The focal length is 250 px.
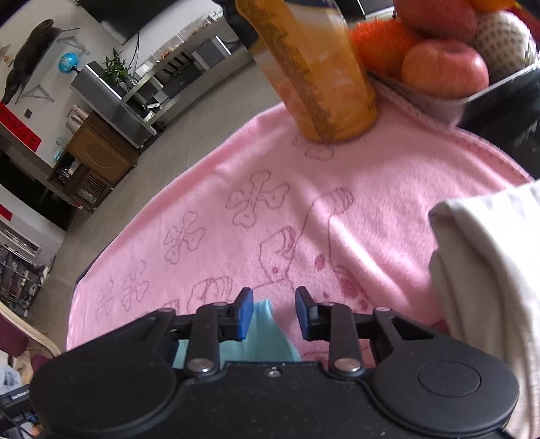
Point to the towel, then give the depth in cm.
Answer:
(388, 189), 17.1 cm

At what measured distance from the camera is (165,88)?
1.63 meters

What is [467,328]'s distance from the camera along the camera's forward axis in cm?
7.8

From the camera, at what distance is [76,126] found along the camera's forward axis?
141.7cm

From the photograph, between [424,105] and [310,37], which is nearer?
[310,37]

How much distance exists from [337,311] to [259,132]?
25.6 cm

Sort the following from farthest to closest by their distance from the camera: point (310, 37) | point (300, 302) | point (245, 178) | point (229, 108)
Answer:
point (229, 108) > point (245, 178) > point (310, 37) > point (300, 302)

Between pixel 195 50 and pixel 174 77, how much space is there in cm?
27.0

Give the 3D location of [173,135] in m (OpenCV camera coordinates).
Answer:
(-0.747, -0.728, 1.647)

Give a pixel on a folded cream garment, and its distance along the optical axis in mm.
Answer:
[489, 270], 78 mm

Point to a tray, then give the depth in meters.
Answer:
(435, 101), 0.144 meters

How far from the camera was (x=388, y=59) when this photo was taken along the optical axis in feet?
0.57

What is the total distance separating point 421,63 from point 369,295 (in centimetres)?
18.1

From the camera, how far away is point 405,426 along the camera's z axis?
0.112 ft

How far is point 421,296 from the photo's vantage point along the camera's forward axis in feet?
0.41

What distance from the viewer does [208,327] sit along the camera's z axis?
0.247 ft

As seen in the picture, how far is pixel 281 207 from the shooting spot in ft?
0.71

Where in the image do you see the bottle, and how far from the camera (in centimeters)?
(323, 78), 16.5 centimeters

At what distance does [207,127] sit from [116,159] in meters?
0.97

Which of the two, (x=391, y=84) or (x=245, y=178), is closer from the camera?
(x=391, y=84)

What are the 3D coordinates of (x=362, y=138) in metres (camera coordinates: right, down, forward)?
(0.079, -0.087, 0.208)
